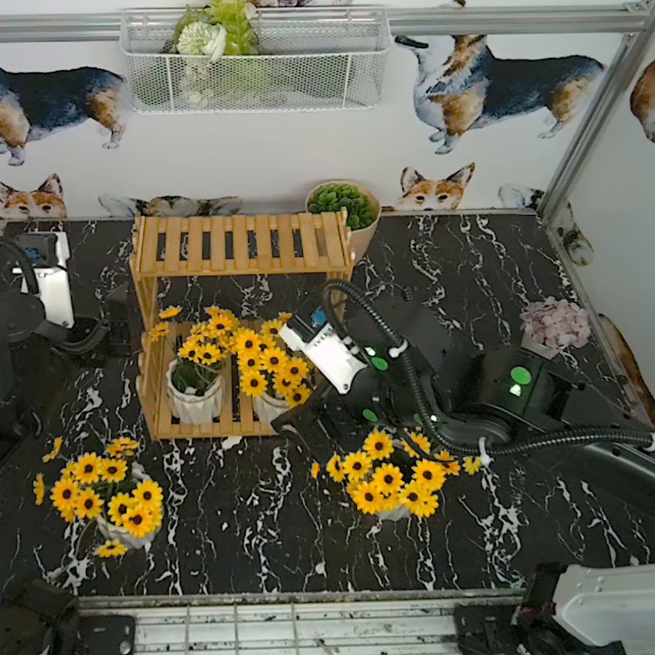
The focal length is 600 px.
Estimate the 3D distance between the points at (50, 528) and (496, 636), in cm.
60.4
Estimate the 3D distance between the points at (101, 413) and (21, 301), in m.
0.53
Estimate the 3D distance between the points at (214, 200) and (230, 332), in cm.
47.2
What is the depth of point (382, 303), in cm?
111.6
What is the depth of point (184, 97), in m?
0.92
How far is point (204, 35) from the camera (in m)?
0.85
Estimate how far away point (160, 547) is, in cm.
83.4
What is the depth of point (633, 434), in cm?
44.8
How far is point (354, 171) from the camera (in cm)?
121.1
